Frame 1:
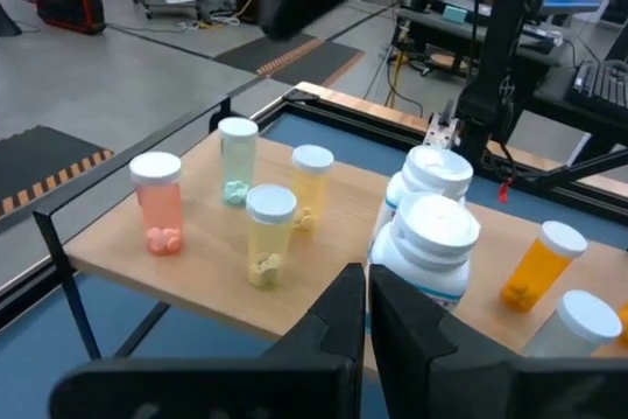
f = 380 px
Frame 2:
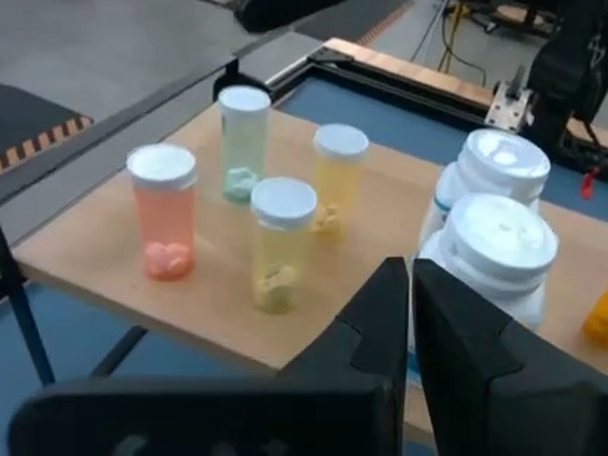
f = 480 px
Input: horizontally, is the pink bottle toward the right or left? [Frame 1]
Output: Left.
